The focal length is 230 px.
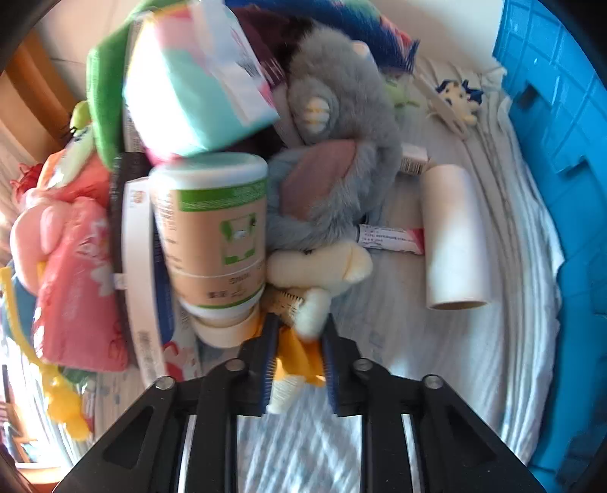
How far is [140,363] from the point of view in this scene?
0.346 ft

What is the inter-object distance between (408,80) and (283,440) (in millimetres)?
351

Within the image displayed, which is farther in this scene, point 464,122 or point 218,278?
point 464,122

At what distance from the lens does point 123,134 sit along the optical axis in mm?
115

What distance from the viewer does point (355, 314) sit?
5.76 inches

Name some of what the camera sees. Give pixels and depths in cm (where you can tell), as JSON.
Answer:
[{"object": "yellow dress", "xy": [298, 360], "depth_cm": 10.1}, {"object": "white roll", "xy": [453, 239], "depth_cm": 11.9}, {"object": "grey plush", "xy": [338, 152], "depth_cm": 11.8}, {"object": "blue crate", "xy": [562, 152]}, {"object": "green label", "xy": [221, 198], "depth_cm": 7.9}]

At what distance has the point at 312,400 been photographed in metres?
0.131

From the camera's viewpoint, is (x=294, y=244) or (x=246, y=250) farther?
(x=294, y=244)

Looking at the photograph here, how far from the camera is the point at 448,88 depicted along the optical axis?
7.22 inches

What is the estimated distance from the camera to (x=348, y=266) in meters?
0.126

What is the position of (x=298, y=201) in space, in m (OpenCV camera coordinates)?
(0.000, -0.028, 0.114)

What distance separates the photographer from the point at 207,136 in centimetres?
7.3

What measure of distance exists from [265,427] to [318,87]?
0.702 ft

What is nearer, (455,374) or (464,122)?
(455,374)

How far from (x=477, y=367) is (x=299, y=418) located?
0.128 metres

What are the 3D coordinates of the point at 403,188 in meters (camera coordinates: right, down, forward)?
(0.086, -0.058, 0.173)

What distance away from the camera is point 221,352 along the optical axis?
14.8 cm

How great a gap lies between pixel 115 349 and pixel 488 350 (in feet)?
0.924
